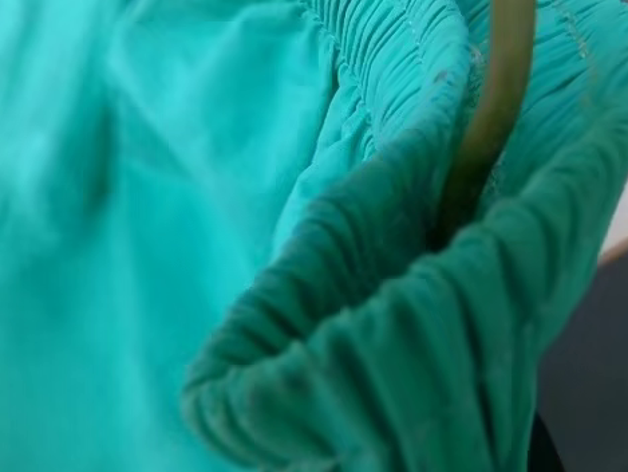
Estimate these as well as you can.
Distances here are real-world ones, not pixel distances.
Let me check the distance from the spot at column 55, row 428 to the spot at column 454, row 419. Roughly is fine. 6 inches.
Compute the depth of the spot at column 391, row 77 in camera coordinates. Roughly is fine. 4 inches.
Compute the depth of the spot at column 55, row 428 in camera coordinates. Roughly is fine. 7 inches.
How much more remote from the camera is the spot at column 36, row 443 than the spot at column 498, row 360? Roughly is fine. 4 inches.
From where this photo was taken, how far away is the spot at column 454, row 419? Roughly is fine. 2 inches.
How far is the spot at column 573, row 31 from where the picture was taken? Roughly is fine. 3 inches.
I want to know how far the spot at column 604, row 223 is from the camera. Roughly is fine. 3 inches.
Determine the distance from the spot at column 391, row 77 to the spot at column 604, row 223. Roughly is fine. 2 inches.
